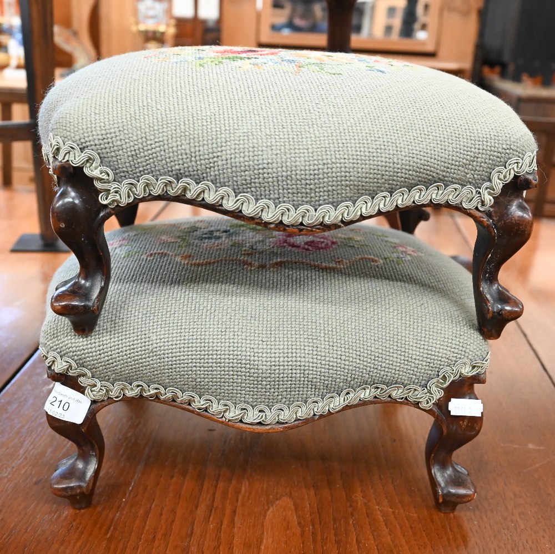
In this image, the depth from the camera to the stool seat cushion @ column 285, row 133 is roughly 70 cm.
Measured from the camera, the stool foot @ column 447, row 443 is 81 cm away.
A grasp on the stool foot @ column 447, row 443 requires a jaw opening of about 4 cm.
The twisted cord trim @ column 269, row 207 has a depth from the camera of 70 cm.
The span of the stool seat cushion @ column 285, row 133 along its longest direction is 35 cm.
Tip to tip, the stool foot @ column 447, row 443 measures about 11 cm.
